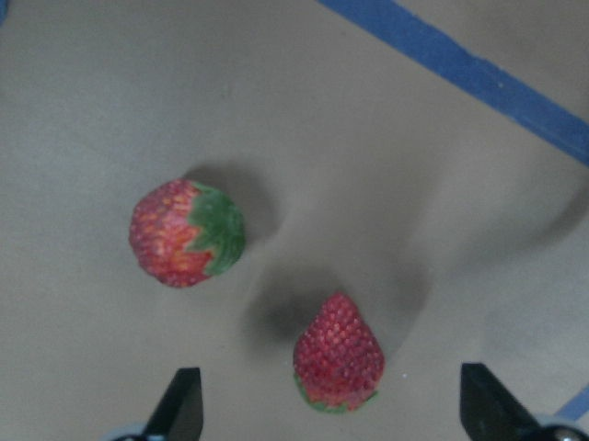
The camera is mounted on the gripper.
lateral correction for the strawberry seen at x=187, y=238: Left.
